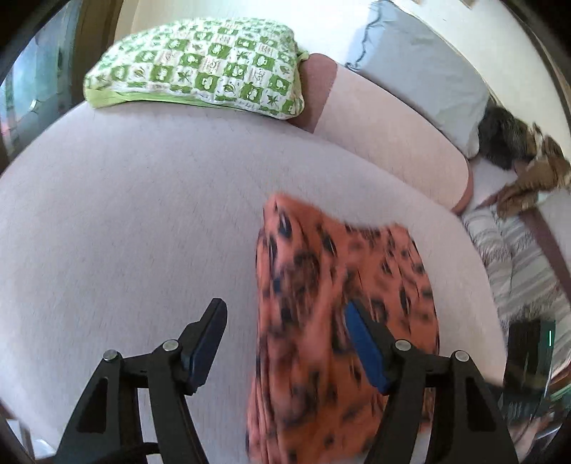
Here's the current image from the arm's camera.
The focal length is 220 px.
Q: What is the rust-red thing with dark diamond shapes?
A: A crumpled piece of cloth
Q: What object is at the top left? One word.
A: Pillow
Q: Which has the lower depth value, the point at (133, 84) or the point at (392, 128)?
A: the point at (133, 84)
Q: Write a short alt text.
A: A robot gripper reaches toward a crumpled patterned cloth on a grey padded surface with cushions behind it.
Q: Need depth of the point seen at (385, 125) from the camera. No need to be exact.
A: It's about 538 mm away.
